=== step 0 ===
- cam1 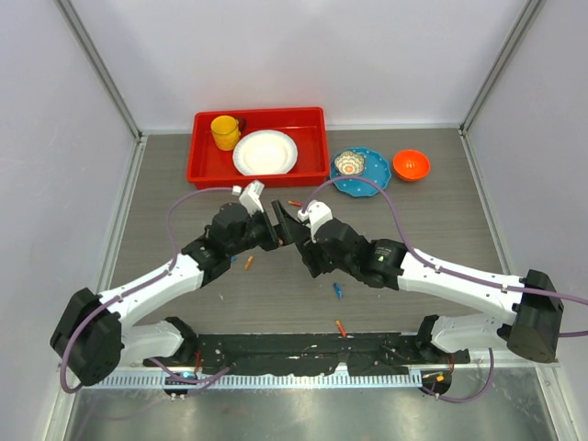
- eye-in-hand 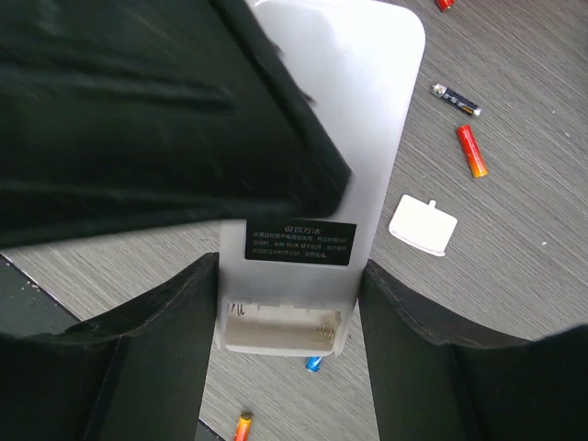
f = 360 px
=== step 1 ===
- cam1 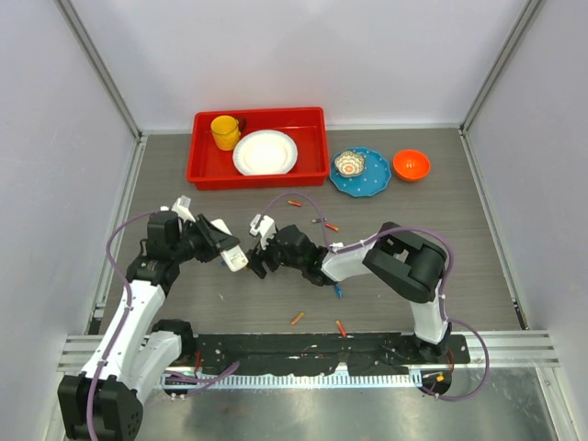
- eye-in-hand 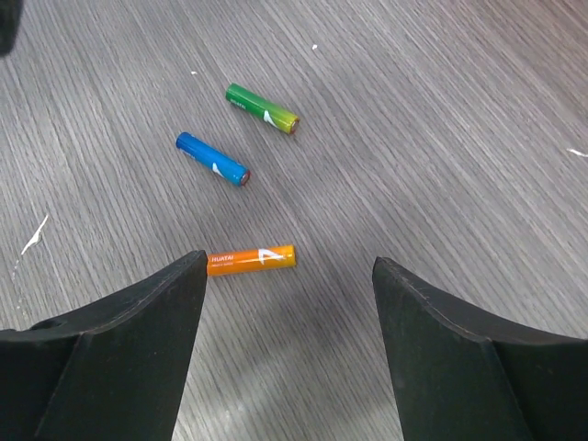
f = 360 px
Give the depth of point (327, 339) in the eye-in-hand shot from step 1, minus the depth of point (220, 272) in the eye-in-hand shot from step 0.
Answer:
1.5 inches
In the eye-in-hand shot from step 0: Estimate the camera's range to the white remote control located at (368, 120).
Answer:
Roughly 4.1 inches
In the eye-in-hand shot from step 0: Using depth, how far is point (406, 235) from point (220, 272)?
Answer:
Roughly 7.8 inches
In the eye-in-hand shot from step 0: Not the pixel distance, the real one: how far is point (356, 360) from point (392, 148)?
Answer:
Roughly 8.9 inches
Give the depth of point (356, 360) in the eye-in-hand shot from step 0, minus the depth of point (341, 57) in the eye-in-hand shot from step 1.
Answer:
3.3 inches
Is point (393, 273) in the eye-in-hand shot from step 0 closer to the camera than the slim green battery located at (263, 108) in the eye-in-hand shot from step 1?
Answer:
Nope
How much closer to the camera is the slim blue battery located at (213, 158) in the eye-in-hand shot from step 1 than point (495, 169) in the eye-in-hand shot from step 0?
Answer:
4.2 inches
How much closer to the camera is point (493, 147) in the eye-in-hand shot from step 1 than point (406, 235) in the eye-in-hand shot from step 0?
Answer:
4.1 inches
